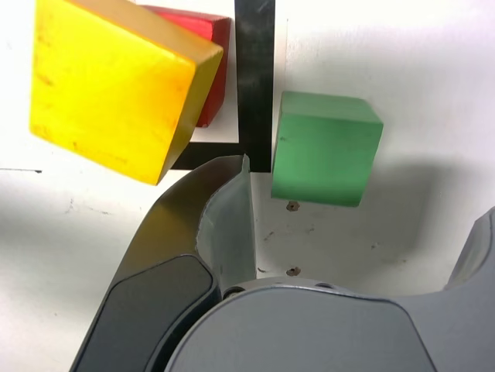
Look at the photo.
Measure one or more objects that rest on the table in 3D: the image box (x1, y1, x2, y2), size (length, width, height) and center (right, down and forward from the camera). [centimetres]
- green block: [271, 91, 383, 206], [3.9, 3.9, 4.1], [3.3, -2.0, 14.1] cm

